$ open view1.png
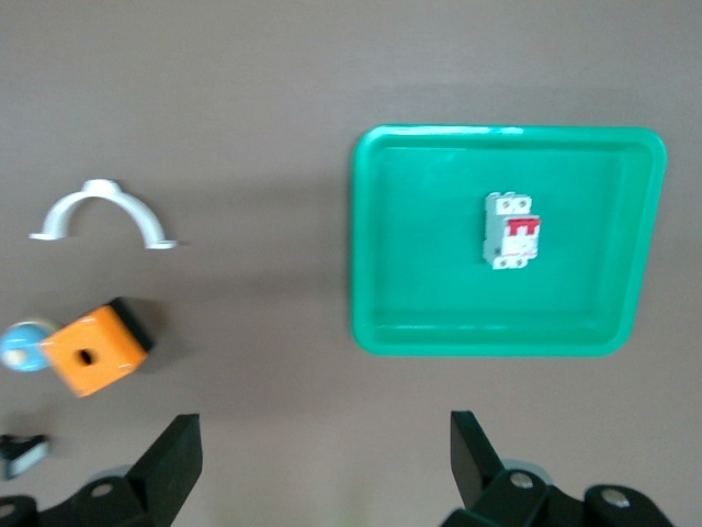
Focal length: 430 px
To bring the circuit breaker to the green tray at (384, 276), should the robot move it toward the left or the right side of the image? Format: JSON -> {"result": "left"}
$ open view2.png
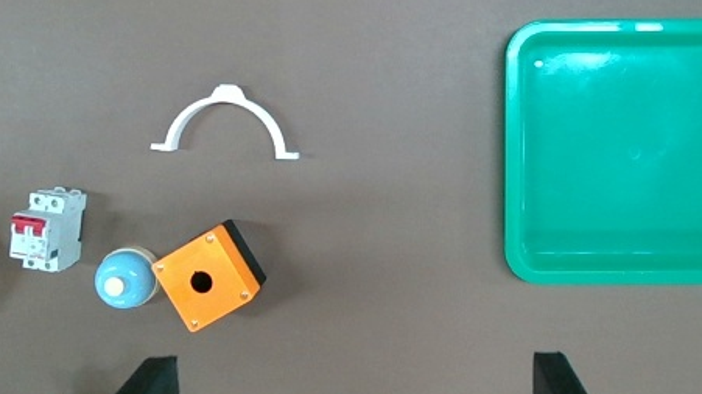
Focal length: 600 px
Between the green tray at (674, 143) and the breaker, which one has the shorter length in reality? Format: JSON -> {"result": "breaker"}
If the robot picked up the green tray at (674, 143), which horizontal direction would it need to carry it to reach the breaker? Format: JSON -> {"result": "left"}
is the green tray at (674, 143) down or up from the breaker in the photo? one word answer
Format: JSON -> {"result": "up"}
